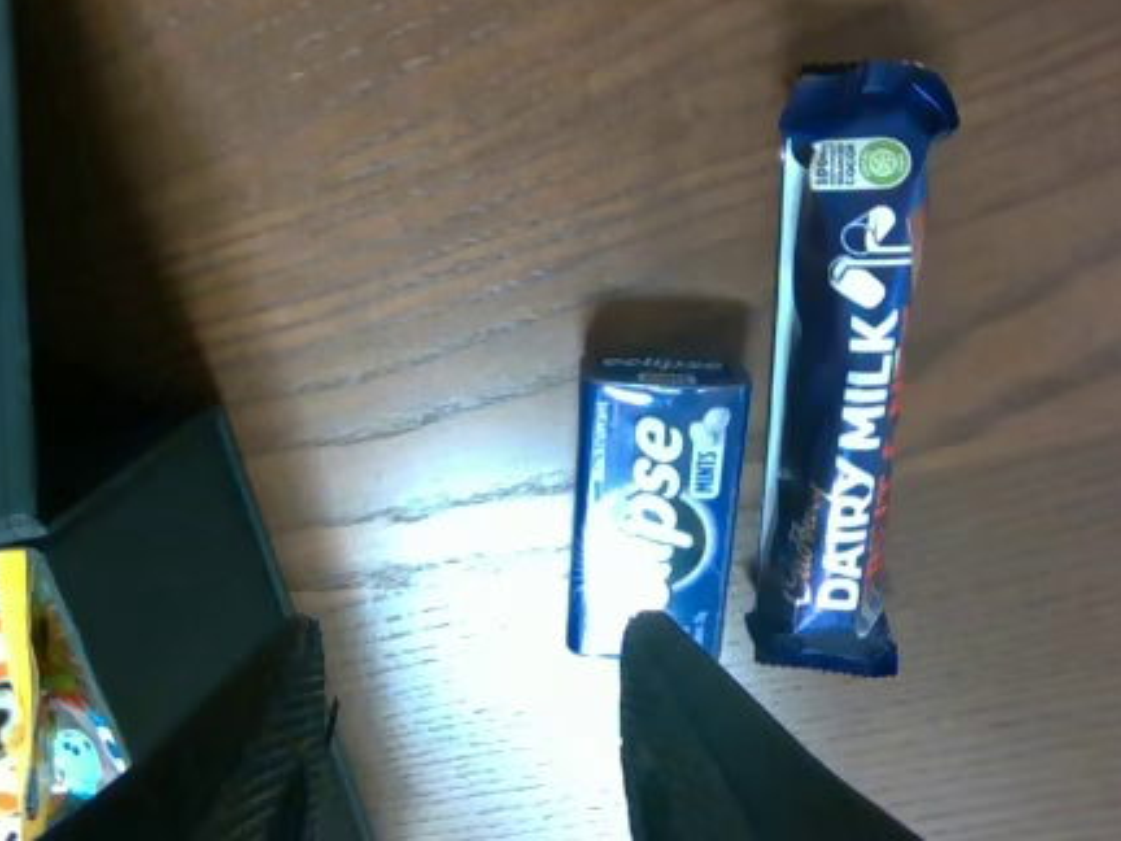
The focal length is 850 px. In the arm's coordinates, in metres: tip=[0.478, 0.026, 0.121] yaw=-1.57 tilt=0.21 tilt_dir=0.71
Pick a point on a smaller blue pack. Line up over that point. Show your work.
Smaller blue pack: pixel (662, 408)
Where the gripper would land: (534, 375)
Gap right in the image: about 0.031 m
Gap up in the image: about 0.000 m
Image right, in the arm's axes = (cos(yaw), sin(yaw)) = (cos(-1.57), sin(-1.57)) = (0.001, -1.000)
Image up, in the arm's axes = (-sin(yaw), cos(yaw)) = (1.000, 0.001)
Move = gap right * image right + gap up * image up = 0.031 * (0.001, -1.000) + 0.000 * (1.000, 0.001) = (0.000, -0.031) m
New position = tip + move = (0.478, 0.026) + (0.000, -0.031) = (0.478, -0.005) m
Distance to move = sqrt(0.000^2 + (-0.031)^2) = 0.031 m
Lined up already (within 0.02 m)? 0.031 >= 0.02, so no
